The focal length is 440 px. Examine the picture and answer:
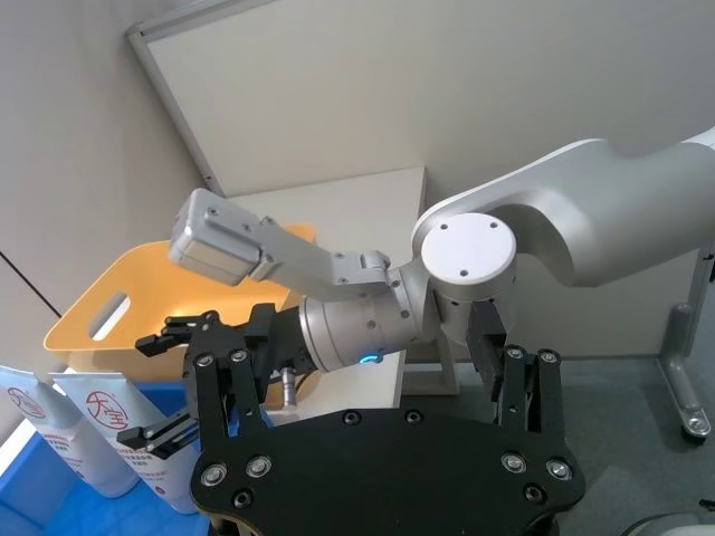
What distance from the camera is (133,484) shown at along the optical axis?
0.455 meters

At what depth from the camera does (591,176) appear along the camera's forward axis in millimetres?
287

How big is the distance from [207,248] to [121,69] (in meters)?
0.755

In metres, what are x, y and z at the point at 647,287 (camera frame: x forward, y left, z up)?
(1.008, -0.674, -0.044)

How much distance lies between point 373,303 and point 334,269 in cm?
3.6

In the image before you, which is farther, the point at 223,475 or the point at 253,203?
the point at 253,203

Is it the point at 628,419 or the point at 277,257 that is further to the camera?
the point at 628,419

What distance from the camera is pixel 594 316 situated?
3.574ft

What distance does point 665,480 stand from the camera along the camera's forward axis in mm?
1005

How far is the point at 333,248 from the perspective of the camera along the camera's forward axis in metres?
0.723

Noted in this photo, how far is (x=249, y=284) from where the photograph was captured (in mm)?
585

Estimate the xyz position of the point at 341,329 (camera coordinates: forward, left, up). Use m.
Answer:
(0.282, 0.010, -0.039)

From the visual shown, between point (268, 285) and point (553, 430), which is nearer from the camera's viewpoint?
point (553, 430)

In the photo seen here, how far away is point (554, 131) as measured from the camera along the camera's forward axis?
804 millimetres

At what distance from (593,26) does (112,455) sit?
877mm

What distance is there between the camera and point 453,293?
0.865ft

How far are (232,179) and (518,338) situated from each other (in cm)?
83.2

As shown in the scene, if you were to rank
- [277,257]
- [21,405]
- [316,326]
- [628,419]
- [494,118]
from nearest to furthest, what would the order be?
1. [277,257]
2. [316,326]
3. [21,405]
4. [494,118]
5. [628,419]

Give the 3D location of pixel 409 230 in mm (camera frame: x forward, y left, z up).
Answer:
(716, -86, 62)

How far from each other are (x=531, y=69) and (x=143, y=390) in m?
0.756

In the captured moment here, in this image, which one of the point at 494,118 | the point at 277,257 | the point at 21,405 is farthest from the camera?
the point at 494,118

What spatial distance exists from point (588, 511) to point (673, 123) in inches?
33.01

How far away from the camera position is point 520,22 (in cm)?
69.7
